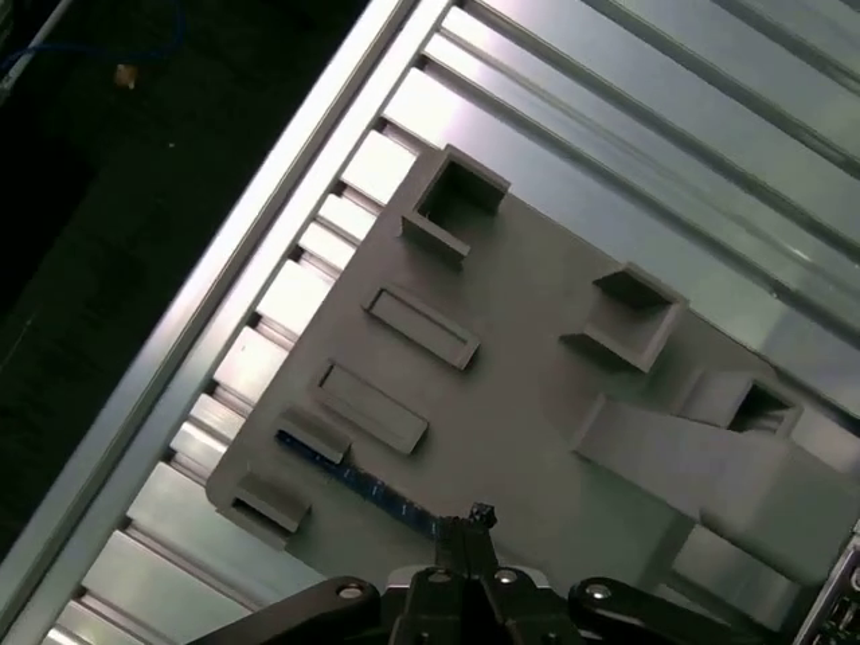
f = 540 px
From the image, the width of the grey holder block at column 410, row 316 is estimated at 0.018m.
Tip to tip, the grey holder block at column 410, row 316 measures about 0.056m.
